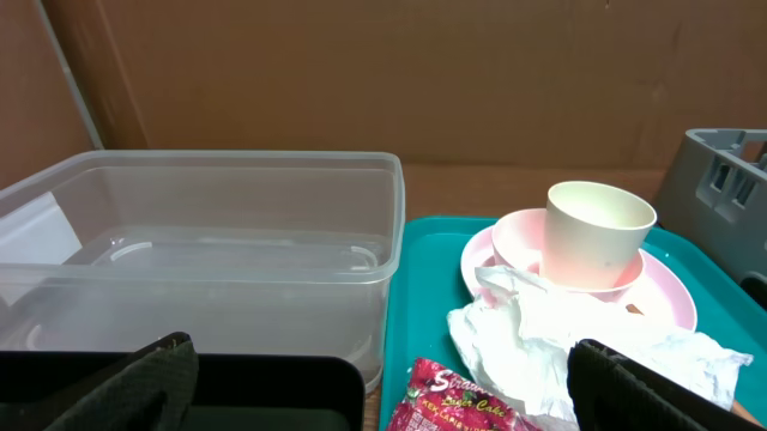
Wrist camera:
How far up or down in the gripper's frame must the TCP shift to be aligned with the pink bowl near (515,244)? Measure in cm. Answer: Down by 12.3 cm
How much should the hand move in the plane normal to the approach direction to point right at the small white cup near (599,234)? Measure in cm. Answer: Right by 15.4 cm / down by 6.1 cm
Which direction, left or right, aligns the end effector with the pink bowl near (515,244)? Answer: Right
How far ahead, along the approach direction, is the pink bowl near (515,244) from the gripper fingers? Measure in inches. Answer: 10.4 in
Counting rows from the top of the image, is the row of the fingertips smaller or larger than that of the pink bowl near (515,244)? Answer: Larger
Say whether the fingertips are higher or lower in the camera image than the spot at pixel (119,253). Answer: Lower
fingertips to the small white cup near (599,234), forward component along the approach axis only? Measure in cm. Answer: 17.4 cm
